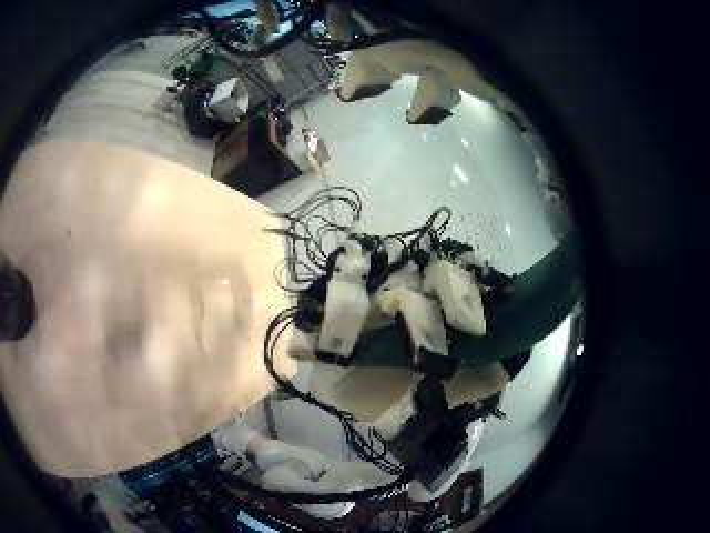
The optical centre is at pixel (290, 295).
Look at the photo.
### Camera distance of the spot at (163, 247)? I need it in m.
0.322 m.

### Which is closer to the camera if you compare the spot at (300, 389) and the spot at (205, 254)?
The spot at (205, 254).

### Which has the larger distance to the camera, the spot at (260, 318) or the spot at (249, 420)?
The spot at (249, 420).

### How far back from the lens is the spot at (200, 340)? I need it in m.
0.384 m.

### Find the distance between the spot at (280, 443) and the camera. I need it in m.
0.367 m.

